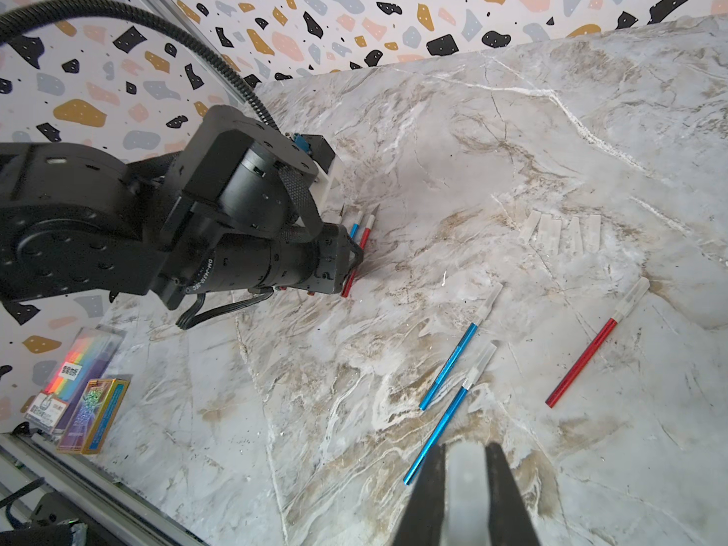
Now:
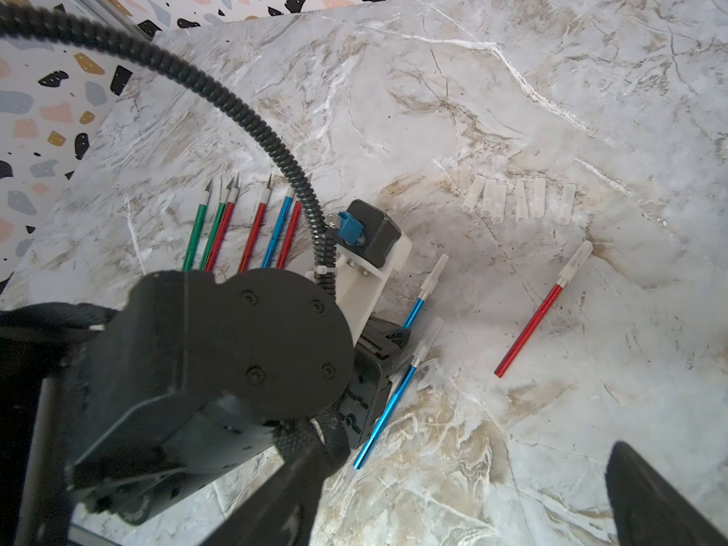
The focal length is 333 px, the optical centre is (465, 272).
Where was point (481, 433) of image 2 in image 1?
[530, 462]
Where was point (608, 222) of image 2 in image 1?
[666, 260]
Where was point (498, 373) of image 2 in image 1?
[549, 403]
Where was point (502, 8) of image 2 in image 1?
[560, 59]
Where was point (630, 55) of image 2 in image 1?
[688, 100]
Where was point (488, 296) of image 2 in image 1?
[540, 326]
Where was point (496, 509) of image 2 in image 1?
[544, 543]
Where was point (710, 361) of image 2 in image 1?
out of view
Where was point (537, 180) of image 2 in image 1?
[592, 216]
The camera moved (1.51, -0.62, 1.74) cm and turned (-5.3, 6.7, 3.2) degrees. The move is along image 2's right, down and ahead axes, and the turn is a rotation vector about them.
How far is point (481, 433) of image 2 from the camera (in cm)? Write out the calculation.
Match in image 1: (530, 462)
Lens distortion: small, but non-square pixels can throw off triangulation
Depth by eye ≈ 28.3 cm
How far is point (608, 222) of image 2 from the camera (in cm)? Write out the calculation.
Match in image 1: (666, 260)
Lens distortion: small
Corrected for the turn = (666, 260) rotated by (5.3, -6.7, -3.2) degrees = (616, 221)
Shift in x = 616 - 608 = 8 px, too small to triangulate
Depth by eye ≈ 32.0 cm
